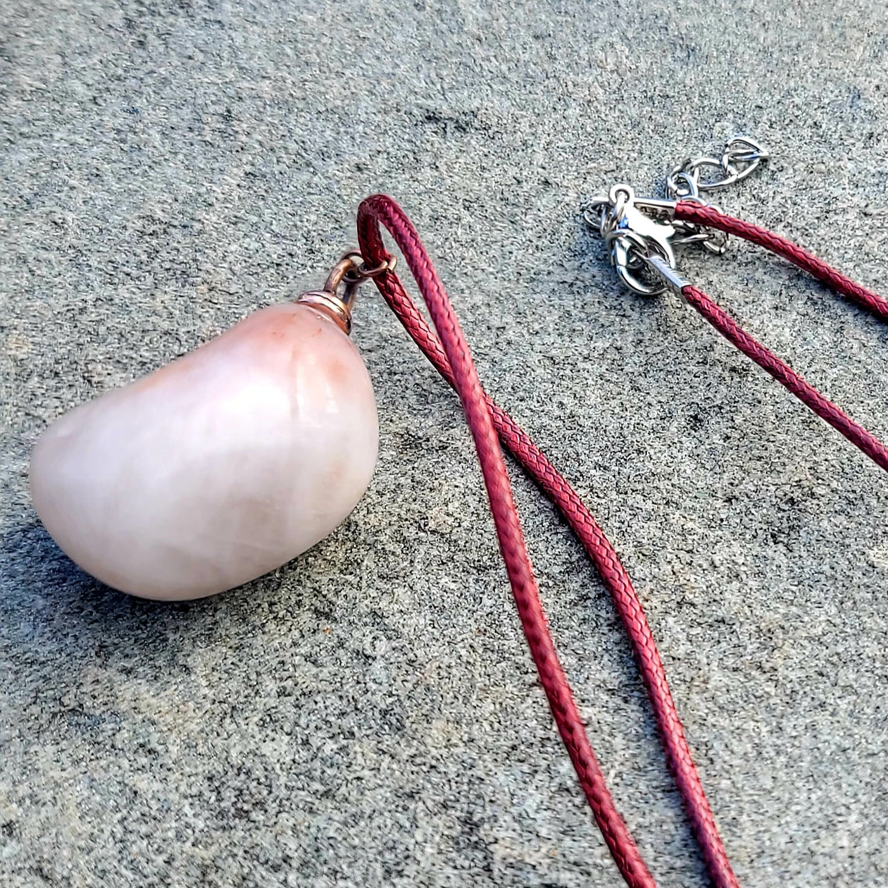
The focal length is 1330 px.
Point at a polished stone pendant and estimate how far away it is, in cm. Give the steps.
Location: (214, 457)
Edge pixels: (59, 545), (366, 369)
Size in the image = √((366 − 59)² + (545 − 369)²) = 354 px
Actual size ≈ 3.0 cm
Distance = focal length × actual size ÷ size in the image = 1330 × 3.0 ÷ 354 = 11.3 cm
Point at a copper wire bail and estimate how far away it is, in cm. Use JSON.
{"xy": [349, 286], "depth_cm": 12.7}
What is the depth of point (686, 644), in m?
0.124
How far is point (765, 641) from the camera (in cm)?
12.4
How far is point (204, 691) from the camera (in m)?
0.119
